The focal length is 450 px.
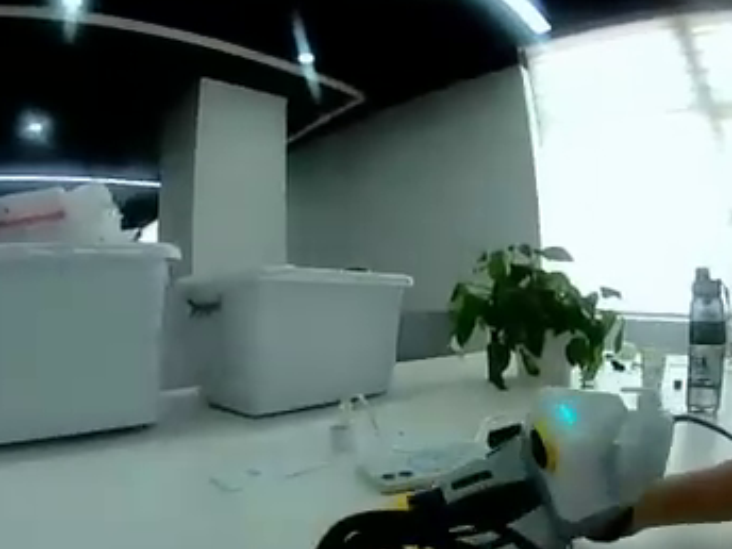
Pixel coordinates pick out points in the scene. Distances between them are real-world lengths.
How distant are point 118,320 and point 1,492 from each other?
0.983 ft

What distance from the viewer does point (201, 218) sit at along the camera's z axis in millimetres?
2808

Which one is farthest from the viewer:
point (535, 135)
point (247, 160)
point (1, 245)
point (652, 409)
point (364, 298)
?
point (247, 160)

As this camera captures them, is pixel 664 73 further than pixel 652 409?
Yes

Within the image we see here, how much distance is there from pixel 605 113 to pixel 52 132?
460.9 cm

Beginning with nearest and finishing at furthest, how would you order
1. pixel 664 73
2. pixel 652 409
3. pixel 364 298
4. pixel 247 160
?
1. pixel 652 409
2. pixel 364 298
3. pixel 664 73
4. pixel 247 160

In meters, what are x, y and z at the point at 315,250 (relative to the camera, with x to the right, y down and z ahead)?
(-0.468, -0.235, 4.231)

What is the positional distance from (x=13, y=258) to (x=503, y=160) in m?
2.913

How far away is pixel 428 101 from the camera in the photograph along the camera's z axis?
3406 mm

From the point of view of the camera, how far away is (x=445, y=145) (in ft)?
10.701

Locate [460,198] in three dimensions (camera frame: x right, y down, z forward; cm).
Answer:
(67.5, -55.1, 314.0)

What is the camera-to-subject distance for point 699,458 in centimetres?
40.7

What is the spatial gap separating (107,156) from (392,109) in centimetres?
303.0

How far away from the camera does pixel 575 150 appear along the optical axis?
2.553 metres

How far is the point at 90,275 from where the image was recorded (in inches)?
20.74

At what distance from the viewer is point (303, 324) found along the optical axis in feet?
2.425

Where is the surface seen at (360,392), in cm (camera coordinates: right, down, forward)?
(-0.9, 22.8, 84.7)

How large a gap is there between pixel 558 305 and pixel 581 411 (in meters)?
0.791

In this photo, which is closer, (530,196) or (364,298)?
(364,298)

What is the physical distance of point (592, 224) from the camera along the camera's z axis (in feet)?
8.076

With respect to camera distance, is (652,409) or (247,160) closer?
(652,409)

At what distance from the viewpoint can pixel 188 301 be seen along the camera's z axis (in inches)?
30.53

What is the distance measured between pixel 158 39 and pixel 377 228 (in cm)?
230.7
